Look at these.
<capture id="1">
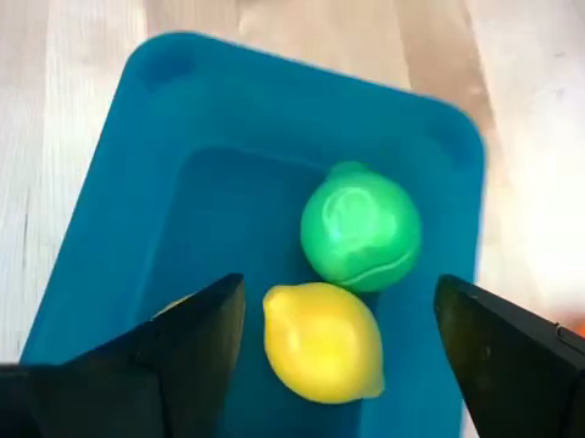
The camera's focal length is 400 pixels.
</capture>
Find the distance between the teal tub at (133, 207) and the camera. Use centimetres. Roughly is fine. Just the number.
15

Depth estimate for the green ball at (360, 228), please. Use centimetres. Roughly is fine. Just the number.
15

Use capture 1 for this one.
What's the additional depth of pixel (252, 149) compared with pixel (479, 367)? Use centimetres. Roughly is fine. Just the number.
11

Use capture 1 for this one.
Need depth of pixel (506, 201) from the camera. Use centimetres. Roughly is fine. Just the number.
21

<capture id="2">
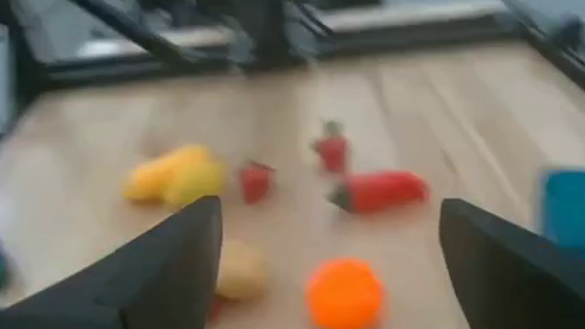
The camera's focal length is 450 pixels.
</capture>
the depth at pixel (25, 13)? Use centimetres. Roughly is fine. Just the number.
62

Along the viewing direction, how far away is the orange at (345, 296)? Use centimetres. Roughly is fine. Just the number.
29

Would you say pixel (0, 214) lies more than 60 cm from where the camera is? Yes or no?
No.

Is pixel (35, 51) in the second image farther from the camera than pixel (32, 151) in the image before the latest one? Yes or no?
Yes.

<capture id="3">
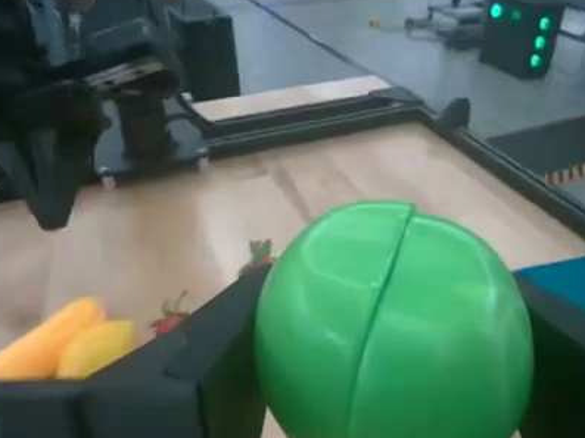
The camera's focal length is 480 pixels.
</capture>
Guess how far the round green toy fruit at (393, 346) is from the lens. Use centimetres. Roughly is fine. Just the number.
7

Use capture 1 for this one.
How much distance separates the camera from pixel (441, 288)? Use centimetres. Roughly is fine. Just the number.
10

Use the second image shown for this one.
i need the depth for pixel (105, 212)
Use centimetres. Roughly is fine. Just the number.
44

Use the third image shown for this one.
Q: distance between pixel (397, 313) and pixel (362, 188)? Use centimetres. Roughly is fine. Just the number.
48

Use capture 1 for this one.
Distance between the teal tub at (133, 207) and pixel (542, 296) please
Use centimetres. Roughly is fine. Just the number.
20

